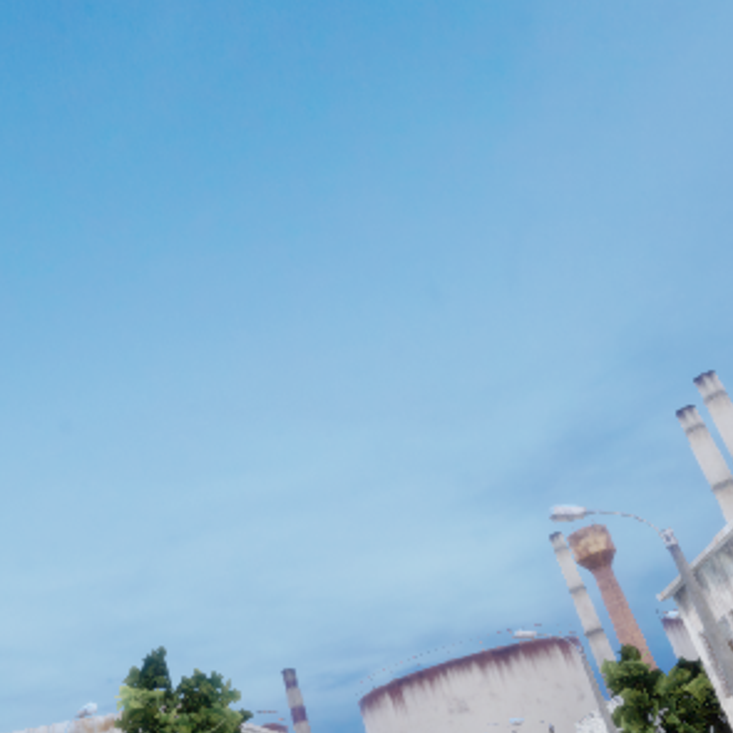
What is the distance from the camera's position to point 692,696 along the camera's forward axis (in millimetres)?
46166

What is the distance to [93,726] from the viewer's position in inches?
1327

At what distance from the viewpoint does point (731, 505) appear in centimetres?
7675

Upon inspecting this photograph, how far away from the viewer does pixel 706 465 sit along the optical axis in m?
79.3
